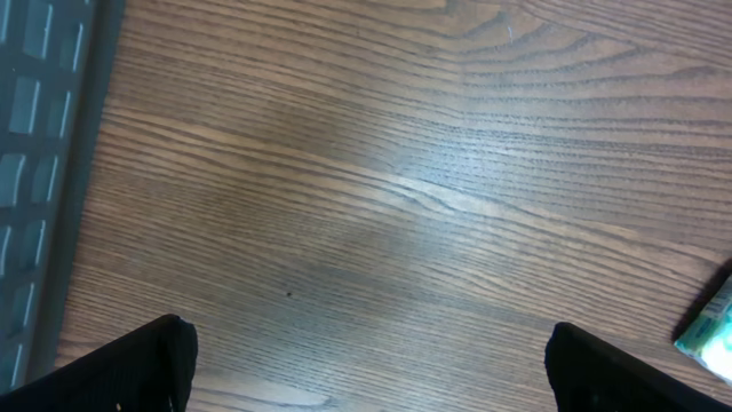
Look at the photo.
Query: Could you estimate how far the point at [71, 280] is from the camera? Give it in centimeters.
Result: 25.8 centimetres.
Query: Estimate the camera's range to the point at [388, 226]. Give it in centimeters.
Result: 25.5 centimetres.
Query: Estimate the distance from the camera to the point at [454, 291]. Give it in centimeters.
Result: 25.8 centimetres.
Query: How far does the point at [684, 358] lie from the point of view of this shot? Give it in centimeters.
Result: 26.1 centimetres.
